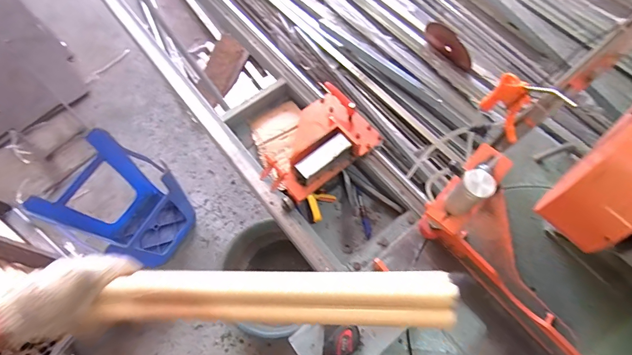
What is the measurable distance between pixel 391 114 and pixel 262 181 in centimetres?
92.7

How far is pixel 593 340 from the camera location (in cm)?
62.4

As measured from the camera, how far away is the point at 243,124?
3.141ft

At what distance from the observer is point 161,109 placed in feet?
5.466

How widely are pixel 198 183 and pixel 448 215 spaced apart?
1.234 metres

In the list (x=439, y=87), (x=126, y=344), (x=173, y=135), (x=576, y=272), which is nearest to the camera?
(x=576, y=272)

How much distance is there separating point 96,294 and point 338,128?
1.709 feet

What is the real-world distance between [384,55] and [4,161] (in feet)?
5.585

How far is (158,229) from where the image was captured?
4.637 ft

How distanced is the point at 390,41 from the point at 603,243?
142.1 centimetres

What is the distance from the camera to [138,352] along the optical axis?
1.225 meters

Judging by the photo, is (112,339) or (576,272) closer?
(576,272)

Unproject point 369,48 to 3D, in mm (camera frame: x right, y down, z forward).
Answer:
(246, -592, 1631)

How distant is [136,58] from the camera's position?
1.773 meters

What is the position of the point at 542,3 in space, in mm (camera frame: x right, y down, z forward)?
(968, -745, 1522)

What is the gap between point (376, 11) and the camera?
65.29 inches

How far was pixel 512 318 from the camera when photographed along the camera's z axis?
640 mm

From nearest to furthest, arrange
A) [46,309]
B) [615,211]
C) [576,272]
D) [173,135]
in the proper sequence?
[615,211] → [46,309] → [576,272] → [173,135]

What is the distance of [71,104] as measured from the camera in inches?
65.28

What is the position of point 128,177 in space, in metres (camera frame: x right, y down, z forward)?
(-0.707, 0.001, 1.343)

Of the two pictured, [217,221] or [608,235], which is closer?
[608,235]

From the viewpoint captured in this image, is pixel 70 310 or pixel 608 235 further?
pixel 70 310

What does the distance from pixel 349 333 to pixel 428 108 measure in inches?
45.02
